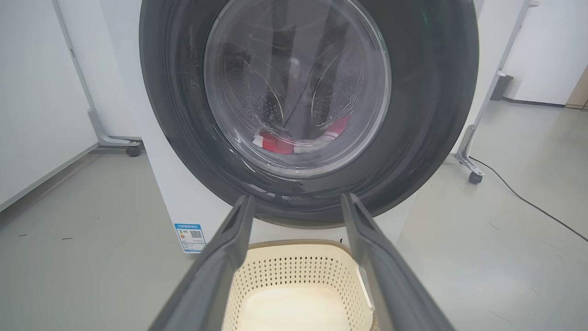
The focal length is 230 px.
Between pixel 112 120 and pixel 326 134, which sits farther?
pixel 112 120

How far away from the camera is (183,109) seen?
14.24 inches

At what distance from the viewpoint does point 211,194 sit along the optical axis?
45.7 centimetres

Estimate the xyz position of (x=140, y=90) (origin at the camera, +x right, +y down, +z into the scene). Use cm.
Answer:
(-24.9, -13.6, 35.4)

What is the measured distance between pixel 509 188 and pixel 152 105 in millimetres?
1509

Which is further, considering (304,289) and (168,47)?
(304,289)

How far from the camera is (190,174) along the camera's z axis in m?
0.43

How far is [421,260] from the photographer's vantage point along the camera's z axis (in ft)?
2.17

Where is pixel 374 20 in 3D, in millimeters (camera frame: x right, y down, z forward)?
(120, -234, 334)

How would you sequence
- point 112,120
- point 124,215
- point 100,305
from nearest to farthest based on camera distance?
point 100,305, point 124,215, point 112,120

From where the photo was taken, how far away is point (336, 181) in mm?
428

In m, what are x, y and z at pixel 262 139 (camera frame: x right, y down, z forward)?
(-0.063, -0.071, 0.443)

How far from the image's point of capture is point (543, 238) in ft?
2.67

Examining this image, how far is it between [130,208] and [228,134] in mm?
492

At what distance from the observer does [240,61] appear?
384 millimetres

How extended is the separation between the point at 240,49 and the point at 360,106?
232 mm

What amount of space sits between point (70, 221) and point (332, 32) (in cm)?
80.8

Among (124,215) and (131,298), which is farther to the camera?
(124,215)

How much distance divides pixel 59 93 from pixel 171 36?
2.588ft

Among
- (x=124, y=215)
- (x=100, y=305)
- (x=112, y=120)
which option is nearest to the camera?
(x=100, y=305)

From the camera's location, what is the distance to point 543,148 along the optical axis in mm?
1523

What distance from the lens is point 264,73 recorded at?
395 millimetres

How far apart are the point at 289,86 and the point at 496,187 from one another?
1272 millimetres
